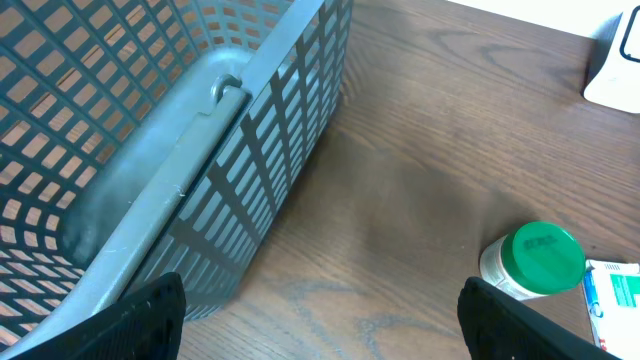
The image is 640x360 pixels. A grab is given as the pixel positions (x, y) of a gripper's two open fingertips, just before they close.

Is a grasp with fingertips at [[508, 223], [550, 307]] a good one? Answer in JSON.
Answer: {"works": true}

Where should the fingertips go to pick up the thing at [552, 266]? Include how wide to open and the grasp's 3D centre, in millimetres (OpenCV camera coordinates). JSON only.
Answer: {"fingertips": [[506, 223], [555, 305]], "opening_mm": 87, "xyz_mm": [210, 83, 326]}

